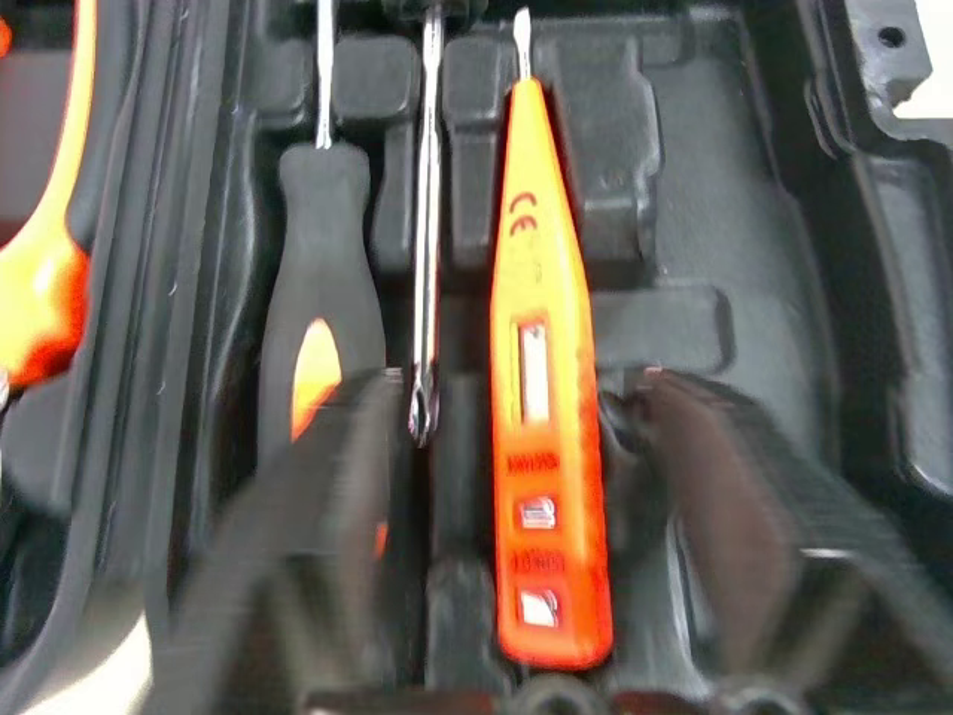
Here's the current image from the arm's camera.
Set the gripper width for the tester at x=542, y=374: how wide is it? 1.8cm
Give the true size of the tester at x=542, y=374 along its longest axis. 10.9cm
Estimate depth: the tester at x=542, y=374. 10.0cm
